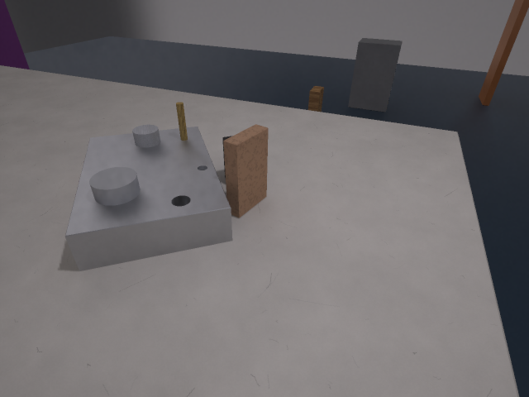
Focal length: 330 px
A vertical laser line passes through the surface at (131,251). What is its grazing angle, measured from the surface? about 0°
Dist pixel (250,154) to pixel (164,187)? about 3 inches
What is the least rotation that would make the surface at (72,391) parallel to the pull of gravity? about 90°
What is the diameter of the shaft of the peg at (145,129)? about 1 inch
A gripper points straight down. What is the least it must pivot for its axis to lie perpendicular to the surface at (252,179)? about 90°
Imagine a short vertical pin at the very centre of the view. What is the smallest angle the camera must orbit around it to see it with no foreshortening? about 34°
